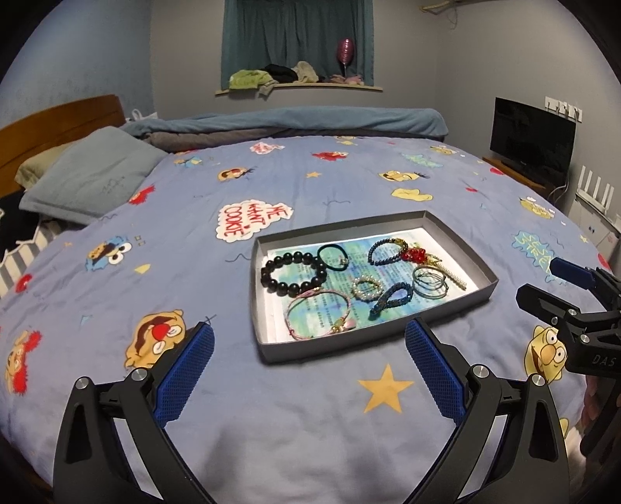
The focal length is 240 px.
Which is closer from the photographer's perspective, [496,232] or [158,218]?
[496,232]

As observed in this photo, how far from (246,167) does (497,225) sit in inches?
28.29

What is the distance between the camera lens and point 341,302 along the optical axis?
0.278 m

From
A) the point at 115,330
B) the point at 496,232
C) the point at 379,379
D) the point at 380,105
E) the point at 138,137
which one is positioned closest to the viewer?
the point at 379,379

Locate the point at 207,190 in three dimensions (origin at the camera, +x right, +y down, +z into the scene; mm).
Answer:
(-273, -173, 578)

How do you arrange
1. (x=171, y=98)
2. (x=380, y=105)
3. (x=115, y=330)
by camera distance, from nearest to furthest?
(x=115, y=330) → (x=171, y=98) → (x=380, y=105)

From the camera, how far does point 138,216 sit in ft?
1.521

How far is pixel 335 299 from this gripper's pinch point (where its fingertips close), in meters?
0.157

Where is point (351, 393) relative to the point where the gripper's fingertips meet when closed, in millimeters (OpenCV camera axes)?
(37, 91, 60)

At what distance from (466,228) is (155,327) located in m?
0.533

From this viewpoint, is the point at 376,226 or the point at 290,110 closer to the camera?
the point at 376,226

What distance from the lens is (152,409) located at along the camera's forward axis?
49 millimetres

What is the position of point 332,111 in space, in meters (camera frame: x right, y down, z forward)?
(0.114, -0.750, 1.080)

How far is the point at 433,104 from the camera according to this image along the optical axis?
200.1cm

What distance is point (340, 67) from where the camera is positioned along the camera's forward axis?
215.8 cm

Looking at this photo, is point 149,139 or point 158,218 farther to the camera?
point 149,139

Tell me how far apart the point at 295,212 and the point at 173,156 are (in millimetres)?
820

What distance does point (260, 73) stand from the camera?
5.519ft

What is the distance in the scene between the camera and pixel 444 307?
22.3 centimetres

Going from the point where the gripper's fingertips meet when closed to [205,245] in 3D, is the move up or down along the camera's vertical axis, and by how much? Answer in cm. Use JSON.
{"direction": "up", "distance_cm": 5.2}

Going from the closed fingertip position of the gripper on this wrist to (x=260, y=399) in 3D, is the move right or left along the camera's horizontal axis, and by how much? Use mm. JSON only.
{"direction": "left", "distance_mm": 45}

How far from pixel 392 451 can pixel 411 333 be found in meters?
0.140

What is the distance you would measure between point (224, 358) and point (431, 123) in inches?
56.18

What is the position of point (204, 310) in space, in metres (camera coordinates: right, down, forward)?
(-0.131, 0.068, 0.271)

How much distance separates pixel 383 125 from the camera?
1080 mm

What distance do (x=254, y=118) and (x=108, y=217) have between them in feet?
2.789

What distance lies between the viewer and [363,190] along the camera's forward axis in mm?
538
